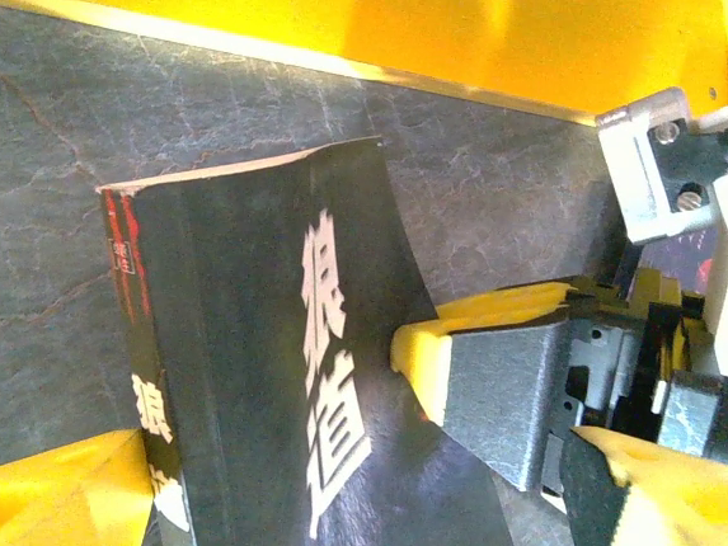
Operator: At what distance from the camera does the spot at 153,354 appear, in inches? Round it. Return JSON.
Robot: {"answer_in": 3}
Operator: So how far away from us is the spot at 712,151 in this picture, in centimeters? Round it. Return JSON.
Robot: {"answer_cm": 13}
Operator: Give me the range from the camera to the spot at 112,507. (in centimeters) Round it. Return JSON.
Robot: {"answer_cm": 8}
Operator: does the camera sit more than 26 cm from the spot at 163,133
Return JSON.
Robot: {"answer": false}
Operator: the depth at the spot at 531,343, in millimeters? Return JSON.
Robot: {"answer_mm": 150}
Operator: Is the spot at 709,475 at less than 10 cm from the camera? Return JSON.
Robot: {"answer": true}
